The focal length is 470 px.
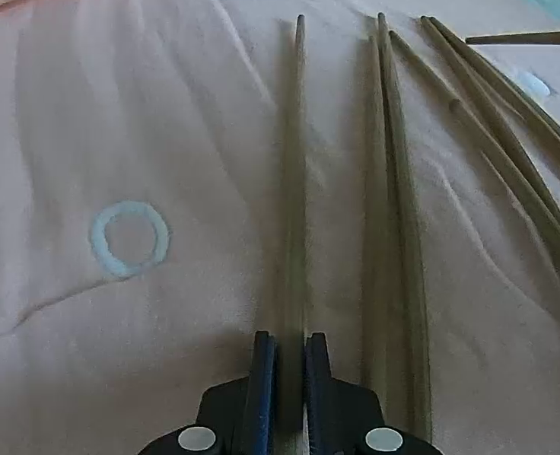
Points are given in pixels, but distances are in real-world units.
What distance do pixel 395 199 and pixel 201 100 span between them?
8.9 cm

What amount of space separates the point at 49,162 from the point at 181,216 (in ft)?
0.196

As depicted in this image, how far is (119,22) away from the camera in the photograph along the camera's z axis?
22.3cm

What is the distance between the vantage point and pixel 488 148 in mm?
185

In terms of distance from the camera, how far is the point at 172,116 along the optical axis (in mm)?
181

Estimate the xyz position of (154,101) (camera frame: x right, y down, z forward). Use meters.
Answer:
(-0.052, -0.053, 0.186)

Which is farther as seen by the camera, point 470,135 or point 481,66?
point 481,66

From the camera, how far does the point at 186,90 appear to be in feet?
0.629

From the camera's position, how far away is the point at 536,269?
0.497 feet

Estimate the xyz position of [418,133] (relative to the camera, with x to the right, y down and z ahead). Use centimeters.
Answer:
(5.8, -4.0, 18.8)

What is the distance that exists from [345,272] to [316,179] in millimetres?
39

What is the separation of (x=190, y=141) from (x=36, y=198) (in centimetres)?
6.2

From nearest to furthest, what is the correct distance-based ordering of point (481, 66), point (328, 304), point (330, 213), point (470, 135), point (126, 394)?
point (126, 394) → point (328, 304) → point (330, 213) → point (470, 135) → point (481, 66)

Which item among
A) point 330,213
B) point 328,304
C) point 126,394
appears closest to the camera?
point 126,394

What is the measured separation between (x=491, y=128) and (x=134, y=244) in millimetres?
162

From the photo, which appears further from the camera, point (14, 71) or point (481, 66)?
point (481, 66)

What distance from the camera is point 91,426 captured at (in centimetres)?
10.9

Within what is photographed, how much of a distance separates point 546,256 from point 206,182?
128mm

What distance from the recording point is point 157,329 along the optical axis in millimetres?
128

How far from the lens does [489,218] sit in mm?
164

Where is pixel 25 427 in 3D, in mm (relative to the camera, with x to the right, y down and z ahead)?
(-69, 54, 105)

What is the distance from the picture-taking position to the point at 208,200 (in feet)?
0.516
